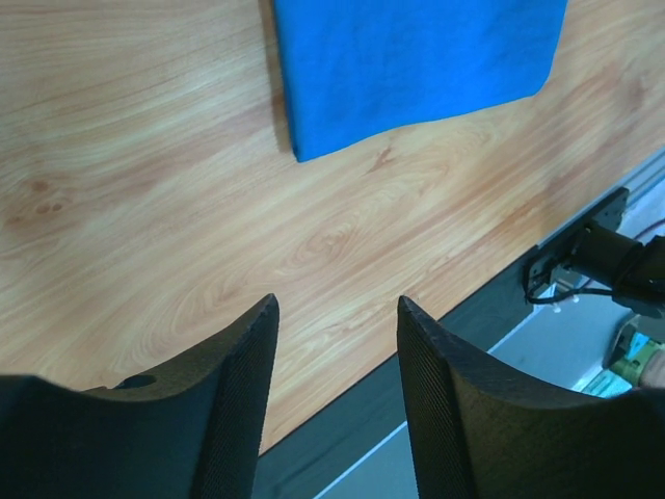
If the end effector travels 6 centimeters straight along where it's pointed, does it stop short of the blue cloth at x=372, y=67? Yes.
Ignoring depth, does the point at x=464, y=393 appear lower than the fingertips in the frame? Yes.
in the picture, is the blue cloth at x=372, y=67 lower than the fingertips No.
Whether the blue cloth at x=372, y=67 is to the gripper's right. Yes.
